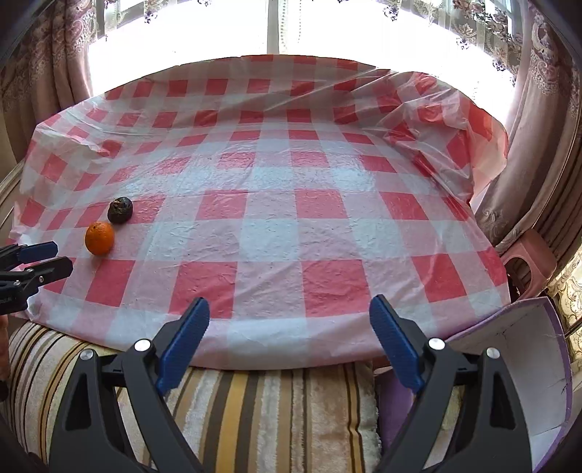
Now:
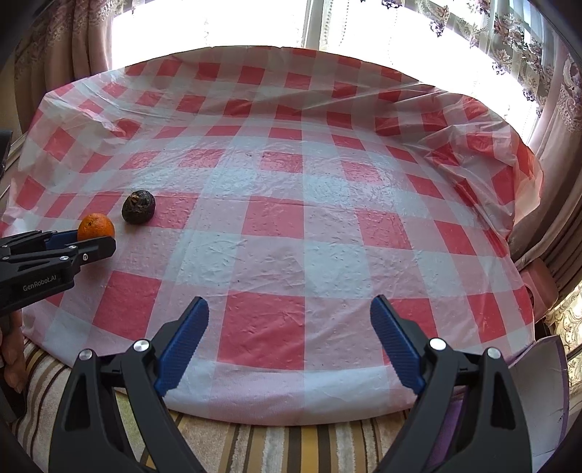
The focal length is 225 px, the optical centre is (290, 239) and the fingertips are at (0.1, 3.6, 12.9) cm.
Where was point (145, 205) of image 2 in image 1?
[124, 208]
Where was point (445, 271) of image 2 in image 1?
[385, 235]
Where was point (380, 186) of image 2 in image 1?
[325, 168]
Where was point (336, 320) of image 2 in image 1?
[262, 279]
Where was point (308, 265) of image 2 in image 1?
[244, 237]
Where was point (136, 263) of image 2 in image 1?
[118, 251]
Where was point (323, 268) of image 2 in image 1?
[256, 239]
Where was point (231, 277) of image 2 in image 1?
[184, 252]
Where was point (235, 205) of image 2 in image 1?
[193, 199]
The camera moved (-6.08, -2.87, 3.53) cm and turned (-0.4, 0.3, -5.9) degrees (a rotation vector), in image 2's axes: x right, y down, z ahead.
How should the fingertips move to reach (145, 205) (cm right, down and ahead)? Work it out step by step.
Same point in image 1: (124, 208)
Lens distortion: too large to triangulate
Estimated depth ≈ 18.7 cm
Right of the camera ≈ -14.3 cm
Down from the camera ≈ -3.3 cm
From the fingertips = (right, down, depth) − fingertips = (-14.3, -3.3, 18.7) − (0.1, 3.6, 12.9) = (-14.4, -6.9, 5.8) cm
Would closing now pinch that exact spot? no
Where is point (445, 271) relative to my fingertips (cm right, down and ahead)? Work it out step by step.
Same point in image 1: (385, 235)
Lens distortion: too large to triangulate
Estimated depth ≈ 19.0 cm
Right of the camera ≈ 16.0 cm
Down from the camera ≈ 3.3 cm
From the fingertips = (right, down, depth) − fingertips = (16.0, 3.3, 19.0) − (0.1, 3.6, 12.9) = (15.9, -0.3, 6.1) cm
Would closing now pinch that exact spot? no
